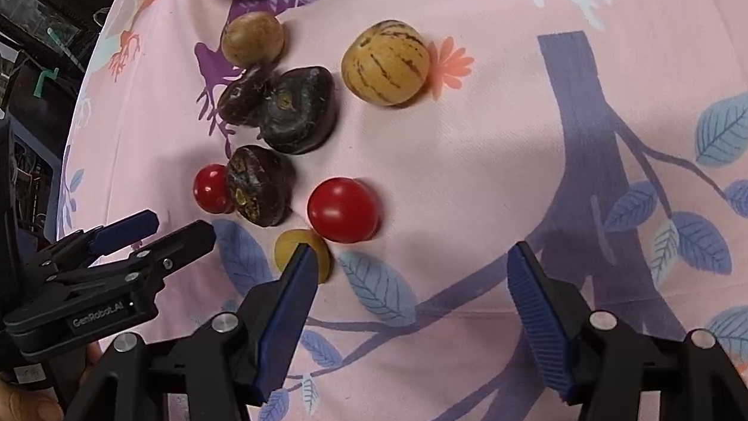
Width across the striped tan fruit located at (384, 67), please.
4.0 centimeters
Could you estimate how far the striped tan fruit located at (384, 67) is from the camera?
15.4 centimeters
